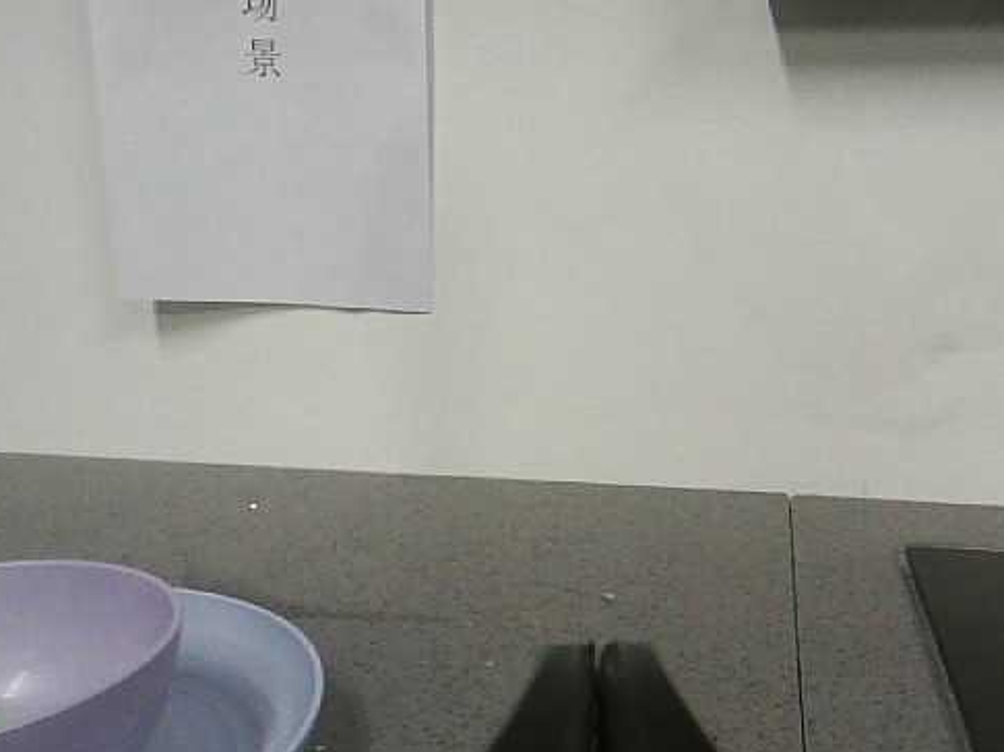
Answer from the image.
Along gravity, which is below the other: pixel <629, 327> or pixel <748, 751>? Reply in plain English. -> Pixel <748, 751> is lower.
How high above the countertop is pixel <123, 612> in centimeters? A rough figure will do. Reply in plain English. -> It's 5 cm up.
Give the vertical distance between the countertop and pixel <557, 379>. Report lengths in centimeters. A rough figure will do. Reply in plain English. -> Its height is 7 cm.
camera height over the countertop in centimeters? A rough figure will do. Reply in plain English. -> It's 20 cm up.
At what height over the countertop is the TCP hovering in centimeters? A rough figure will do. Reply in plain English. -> The drop is 14 cm.
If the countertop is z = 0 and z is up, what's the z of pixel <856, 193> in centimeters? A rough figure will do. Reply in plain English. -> Its height is 19 cm.
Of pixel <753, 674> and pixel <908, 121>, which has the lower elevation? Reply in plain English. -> It's pixel <753, 674>.
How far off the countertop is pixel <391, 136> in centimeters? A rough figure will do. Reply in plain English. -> It's 22 cm up.
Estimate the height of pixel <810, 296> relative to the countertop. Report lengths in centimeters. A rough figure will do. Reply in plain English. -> It's 13 cm up.
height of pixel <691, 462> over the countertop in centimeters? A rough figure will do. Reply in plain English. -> Its height is 2 cm.
